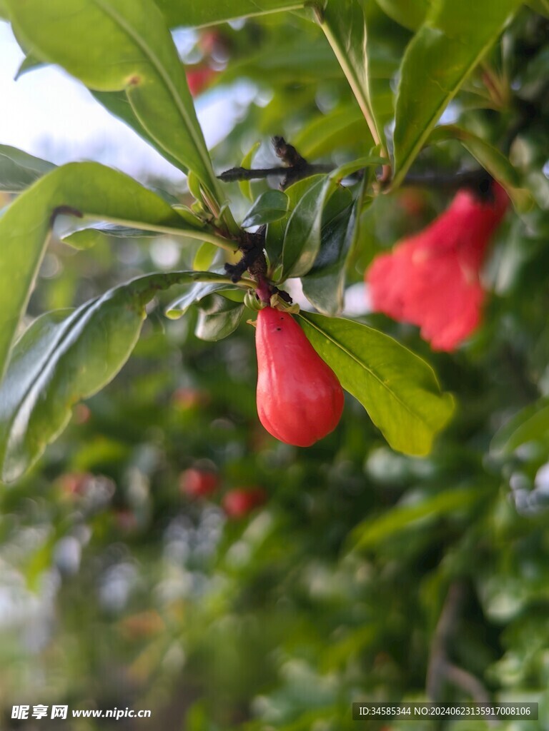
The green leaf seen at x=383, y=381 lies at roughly 22.9 centimetres from the camera.
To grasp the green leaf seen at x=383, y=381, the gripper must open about 1.7 centimetres.
